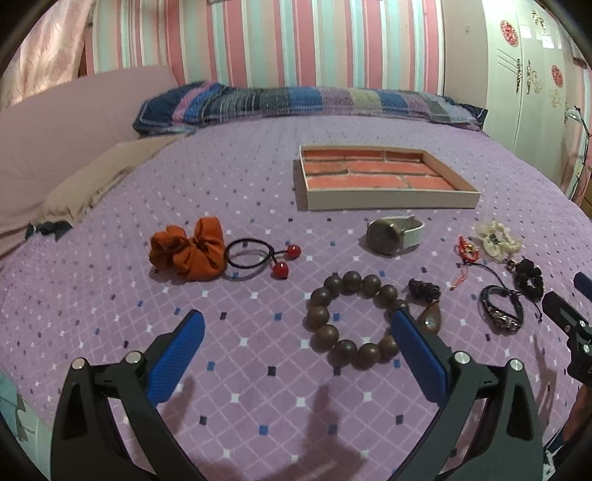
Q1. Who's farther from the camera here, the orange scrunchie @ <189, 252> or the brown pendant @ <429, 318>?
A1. the orange scrunchie

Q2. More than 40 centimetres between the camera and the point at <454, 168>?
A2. yes

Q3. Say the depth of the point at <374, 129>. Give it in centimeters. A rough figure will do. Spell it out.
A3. seventy-five centimetres

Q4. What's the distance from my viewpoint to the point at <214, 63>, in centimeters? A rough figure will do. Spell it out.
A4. one hundred thirty centimetres

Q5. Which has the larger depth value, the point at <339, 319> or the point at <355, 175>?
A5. the point at <355, 175>

